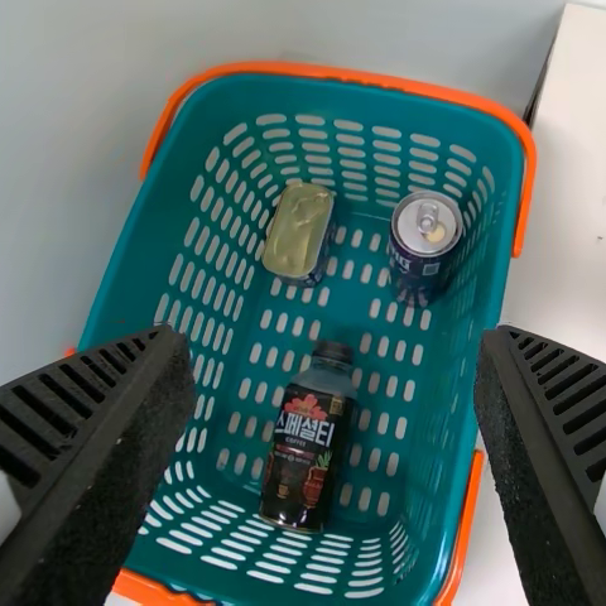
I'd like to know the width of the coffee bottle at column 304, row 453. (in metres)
Around 0.061 metres

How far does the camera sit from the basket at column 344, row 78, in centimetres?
Around 37.9 centimetres

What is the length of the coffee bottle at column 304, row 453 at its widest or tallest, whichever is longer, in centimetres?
Around 15.8 centimetres

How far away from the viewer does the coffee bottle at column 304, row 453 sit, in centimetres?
Around 41.3 centimetres

